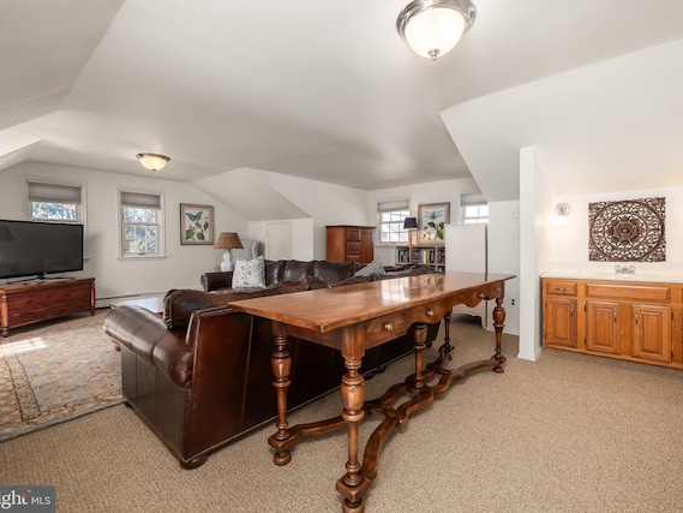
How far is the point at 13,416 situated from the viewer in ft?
7.41

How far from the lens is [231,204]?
24.3 feet

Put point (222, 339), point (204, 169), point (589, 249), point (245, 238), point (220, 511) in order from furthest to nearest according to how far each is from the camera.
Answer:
point (245, 238) → point (204, 169) → point (589, 249) → point (222, 339) → point (220, 511)

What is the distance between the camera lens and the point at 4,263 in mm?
4467

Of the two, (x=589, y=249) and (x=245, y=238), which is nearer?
(x=589, y=249)

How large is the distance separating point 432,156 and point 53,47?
4.09m

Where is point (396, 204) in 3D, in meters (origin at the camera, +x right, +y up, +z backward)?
(1.26, 1.17, -7.27)

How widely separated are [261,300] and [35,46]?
196 cm

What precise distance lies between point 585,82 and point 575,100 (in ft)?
0.55

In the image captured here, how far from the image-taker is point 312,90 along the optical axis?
278 cm

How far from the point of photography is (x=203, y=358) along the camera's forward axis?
165cm

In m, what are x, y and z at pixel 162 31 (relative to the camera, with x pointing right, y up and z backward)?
(-1.10, 1.39, -2.07)

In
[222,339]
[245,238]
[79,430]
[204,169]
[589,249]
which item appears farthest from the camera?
[245,238]

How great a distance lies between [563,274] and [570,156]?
1202mm

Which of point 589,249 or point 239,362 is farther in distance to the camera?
point 589,249

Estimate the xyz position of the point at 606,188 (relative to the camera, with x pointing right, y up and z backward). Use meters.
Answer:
(2.88, 0.74, -3.39)

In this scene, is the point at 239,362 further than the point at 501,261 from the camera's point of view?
No

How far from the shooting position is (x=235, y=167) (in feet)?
18.7

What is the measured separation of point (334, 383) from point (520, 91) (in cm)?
281

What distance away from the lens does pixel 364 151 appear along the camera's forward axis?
4.57 meters

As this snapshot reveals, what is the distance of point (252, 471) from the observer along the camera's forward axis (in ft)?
5.40

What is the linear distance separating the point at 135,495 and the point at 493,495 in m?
1.61

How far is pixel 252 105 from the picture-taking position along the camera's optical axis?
3131mm
